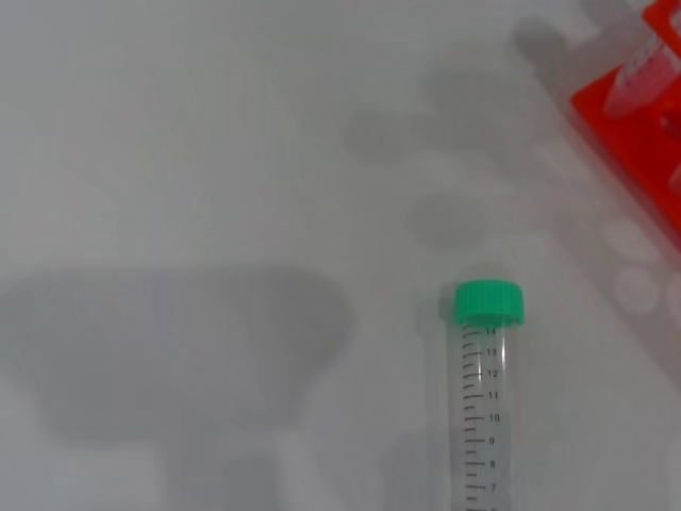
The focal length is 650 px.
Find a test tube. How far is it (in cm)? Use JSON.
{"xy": [487, 318], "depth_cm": 19.8}
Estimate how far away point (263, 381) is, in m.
0.19
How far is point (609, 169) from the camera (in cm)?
23.9
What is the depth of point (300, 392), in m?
0.20
